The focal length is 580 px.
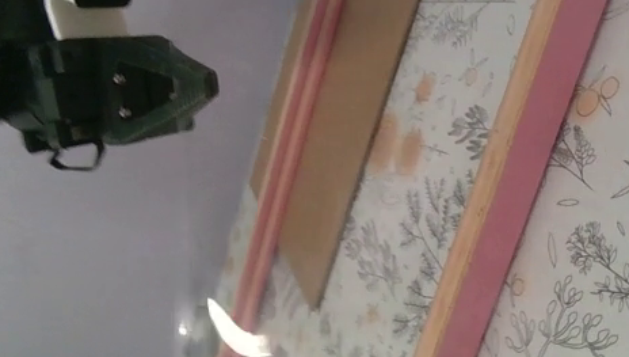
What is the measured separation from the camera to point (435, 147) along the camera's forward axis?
0.314 m

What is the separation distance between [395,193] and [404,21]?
119mm

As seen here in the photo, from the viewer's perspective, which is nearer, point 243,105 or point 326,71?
point 326,71

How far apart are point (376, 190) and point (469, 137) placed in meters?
0.101

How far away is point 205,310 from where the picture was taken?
79.9cm

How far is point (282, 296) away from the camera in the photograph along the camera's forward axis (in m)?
0.507

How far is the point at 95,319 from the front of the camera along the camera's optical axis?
0.808 m

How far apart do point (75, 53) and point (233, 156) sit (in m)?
0.404

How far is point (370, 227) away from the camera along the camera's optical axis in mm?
371

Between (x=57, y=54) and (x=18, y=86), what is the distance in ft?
0.300

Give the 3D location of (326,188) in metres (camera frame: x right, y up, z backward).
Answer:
(0.010, -0.008, -0.459)

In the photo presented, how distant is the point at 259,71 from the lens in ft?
2.454

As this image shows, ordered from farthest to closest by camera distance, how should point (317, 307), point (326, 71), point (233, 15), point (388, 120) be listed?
point (233, 15)
point (326, 71)
point (317, 307)
point (388, 120)

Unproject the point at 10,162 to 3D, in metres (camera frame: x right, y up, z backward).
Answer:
(-0.352, 0.017, -0.721)

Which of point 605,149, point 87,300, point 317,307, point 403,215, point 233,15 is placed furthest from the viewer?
point 87,300

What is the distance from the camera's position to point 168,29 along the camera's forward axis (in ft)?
2.335

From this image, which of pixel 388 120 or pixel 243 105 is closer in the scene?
pixel 388 120

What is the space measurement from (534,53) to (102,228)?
0.666 meters

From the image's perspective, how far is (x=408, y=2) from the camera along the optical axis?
387 millimetres

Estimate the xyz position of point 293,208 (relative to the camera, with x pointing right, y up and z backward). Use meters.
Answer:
(-0.017, -0.027, -0.527)

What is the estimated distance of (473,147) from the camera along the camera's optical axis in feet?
0.917

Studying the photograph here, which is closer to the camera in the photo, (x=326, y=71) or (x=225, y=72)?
(x=326, y=71)

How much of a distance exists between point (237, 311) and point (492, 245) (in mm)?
450
